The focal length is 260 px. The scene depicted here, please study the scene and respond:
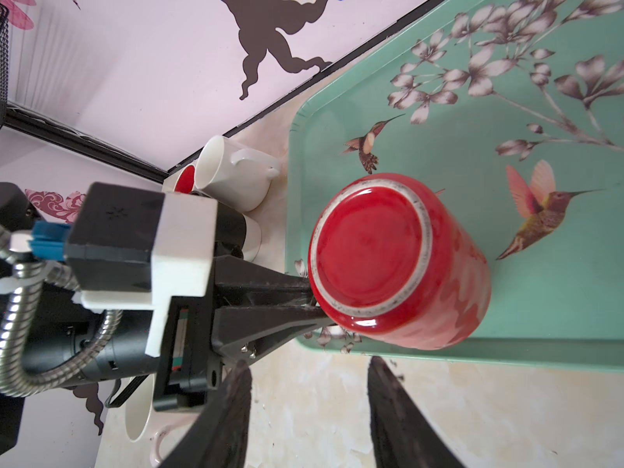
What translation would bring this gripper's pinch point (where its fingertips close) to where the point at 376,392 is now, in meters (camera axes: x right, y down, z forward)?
(0.023, 0.000, -0.012)

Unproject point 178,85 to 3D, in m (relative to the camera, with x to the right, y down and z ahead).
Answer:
(-0.257, -0.269, 0.486)

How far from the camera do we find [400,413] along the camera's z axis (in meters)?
0.069

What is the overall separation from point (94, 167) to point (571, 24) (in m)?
0.937

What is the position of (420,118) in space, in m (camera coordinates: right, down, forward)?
(0.108, -0.109, 0.260)

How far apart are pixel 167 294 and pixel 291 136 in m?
0.312

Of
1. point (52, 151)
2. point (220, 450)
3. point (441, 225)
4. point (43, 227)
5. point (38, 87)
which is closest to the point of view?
point (220, 450)

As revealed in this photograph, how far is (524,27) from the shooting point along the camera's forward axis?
21.5cm

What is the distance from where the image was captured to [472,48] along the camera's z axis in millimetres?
241

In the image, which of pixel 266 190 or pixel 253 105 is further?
pixel 253 105

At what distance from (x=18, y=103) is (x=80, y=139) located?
12.0cm

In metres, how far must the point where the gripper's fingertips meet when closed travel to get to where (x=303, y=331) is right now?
0.093

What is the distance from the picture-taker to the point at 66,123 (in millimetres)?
626

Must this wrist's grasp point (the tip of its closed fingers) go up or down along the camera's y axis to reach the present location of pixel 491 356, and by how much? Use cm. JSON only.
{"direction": "down", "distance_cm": 3.1}

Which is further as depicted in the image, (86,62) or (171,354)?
(86,62)

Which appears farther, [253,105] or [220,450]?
[253,105]

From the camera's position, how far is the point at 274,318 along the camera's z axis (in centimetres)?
16.1

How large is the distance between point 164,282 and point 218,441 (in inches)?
2.11

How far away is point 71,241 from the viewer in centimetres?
7.9

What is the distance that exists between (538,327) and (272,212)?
312 mm

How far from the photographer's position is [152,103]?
1.758 ft

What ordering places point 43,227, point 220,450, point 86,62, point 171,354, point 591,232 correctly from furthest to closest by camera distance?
point 86,62 > point 591,232 > point 171,354 > point 43,227 > point 220,450

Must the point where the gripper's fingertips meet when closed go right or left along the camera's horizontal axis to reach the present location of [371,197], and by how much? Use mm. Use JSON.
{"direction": "right", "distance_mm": 35}

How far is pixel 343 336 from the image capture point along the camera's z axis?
0.264 meters

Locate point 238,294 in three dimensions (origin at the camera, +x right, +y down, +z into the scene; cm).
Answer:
(-4.7, 3.6, 16.8)

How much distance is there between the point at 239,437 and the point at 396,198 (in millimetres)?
112

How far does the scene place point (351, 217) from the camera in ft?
0.495
